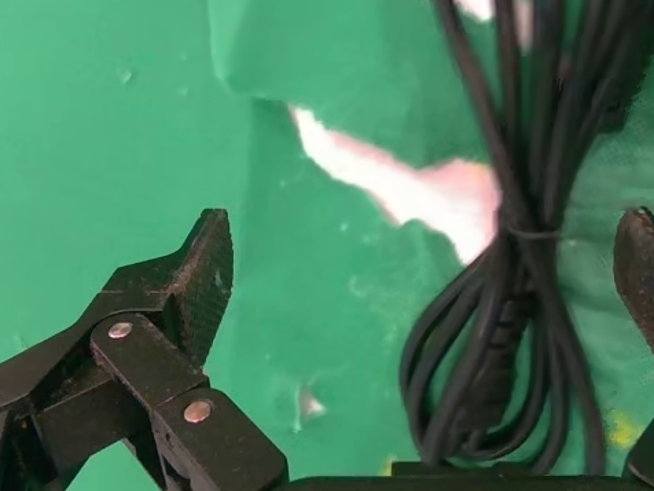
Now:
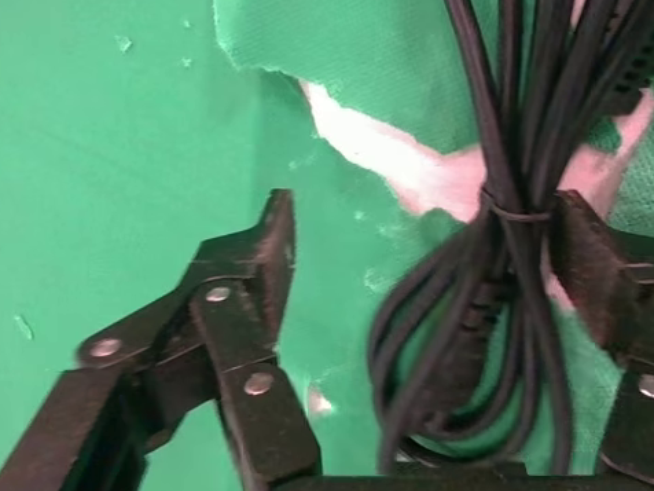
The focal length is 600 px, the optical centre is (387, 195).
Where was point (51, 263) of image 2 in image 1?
[51, 283]
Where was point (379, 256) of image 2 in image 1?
[364, 264]
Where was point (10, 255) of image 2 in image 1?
[11, 277]
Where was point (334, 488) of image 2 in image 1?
on the gripper
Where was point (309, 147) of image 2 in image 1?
[298, 167]
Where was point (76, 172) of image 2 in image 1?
[78, 195]
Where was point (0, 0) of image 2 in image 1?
[8, 37]
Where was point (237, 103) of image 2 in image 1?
[230, 128]
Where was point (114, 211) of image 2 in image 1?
[114, 231]
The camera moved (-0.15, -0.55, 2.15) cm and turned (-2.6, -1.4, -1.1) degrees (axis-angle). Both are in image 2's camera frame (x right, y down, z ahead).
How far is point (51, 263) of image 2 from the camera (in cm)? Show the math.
Same point in image 1: (51, 283)
Lens distortion: small
With the camera's turn undone = (51, 283) rotated by (2.6, 1.4, 1.1) degrees = (70, 248)
Disparity in x = 70 - 51 = 19 px
Pixels from centre = 70 - 387 = -317 px
Depth = (focal length * move right - pixels from centre * move ahead) / disparity = (600 * (-0.15) - (-317) * 2.15) / 19 = (-90 - (-681.55)) / 19 = 591.55 / 19 = 31.1 cm
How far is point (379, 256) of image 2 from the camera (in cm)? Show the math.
Same point in image 1: (364, 264)
Lens distortion: small
With the camera's turn undone = (364, 264) rotated by (2.6, 1.4, 1.1) degrees = (378, 236)
Disparity in y = 236 - 256 = -20 px
Pixels from centre = 236 - 195 = 41 px
Depth = (focal length * move down - pixels from centre * move ahead) / disparity = (600 * (-0.55) - 41 * 2.15) / (-20) = (-330 - 88.15) / (-20) = -418.15 / (-20) = 20.9 cm
